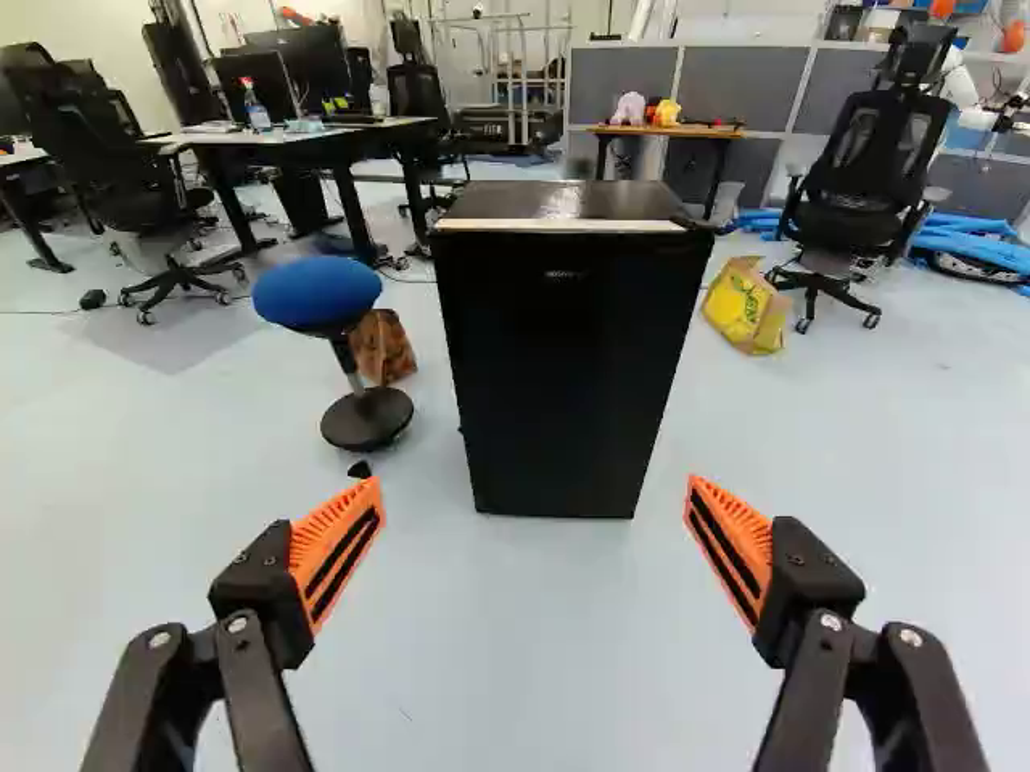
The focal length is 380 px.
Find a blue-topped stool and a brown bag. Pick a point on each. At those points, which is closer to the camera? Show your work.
Blue-topped stool: pixel (316, 296), depth ≈ 92.1 cm
Brown bag: pixel (383, 354), depth ≈ 148.0 cm
Compare the depths: 92.1 < 148.0
Answer: blue-topped stool
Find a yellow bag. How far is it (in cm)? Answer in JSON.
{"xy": [745, 306], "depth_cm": 171.2}
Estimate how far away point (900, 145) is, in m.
1.436
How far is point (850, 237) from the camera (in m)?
1.728
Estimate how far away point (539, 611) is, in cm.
89.7
